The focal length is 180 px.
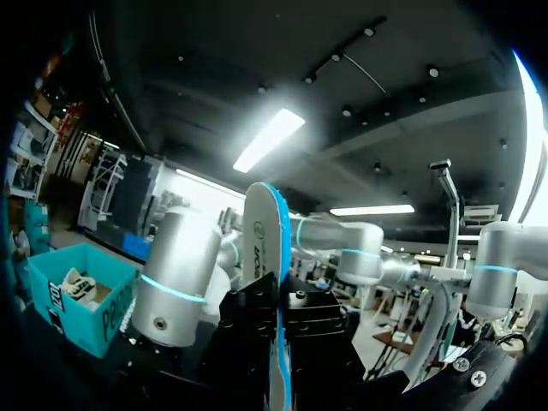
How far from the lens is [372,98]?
5.284ft

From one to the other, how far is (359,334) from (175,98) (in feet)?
16.486

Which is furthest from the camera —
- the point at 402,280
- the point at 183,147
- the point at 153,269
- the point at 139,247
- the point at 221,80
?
the point at 183,147

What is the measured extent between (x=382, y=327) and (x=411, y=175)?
297.5 centimetres

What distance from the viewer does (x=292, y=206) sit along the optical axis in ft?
15.671

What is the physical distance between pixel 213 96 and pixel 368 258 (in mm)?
2757

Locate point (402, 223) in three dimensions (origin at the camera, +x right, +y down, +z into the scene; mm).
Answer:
(3462, 373, 4206)

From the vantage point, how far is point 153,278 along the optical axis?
166 mm

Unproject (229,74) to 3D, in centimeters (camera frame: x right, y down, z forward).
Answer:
(-61.8, -171.9, 174.2)

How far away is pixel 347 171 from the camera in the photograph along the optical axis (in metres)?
3.129

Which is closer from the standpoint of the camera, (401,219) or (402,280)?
(402,280)

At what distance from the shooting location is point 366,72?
1.301 meters

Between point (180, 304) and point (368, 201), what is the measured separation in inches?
176.21

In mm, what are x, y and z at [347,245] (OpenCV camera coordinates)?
(194, 99, 485)

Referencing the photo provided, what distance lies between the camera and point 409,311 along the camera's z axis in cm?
268.3

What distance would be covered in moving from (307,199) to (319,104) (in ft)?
9.981

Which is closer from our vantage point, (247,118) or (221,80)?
(221,80)

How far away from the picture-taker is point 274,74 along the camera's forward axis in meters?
1.671

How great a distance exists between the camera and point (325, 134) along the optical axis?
248.2 cm

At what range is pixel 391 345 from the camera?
2.301 ft

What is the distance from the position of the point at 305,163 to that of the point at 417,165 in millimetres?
2039

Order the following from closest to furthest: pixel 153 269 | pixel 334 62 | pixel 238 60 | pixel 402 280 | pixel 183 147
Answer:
pixel 153 269
pixel 402 280
pixel 334 62
pixel 238 60
pixel 183 147

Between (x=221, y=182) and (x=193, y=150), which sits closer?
(x=193, y=150)
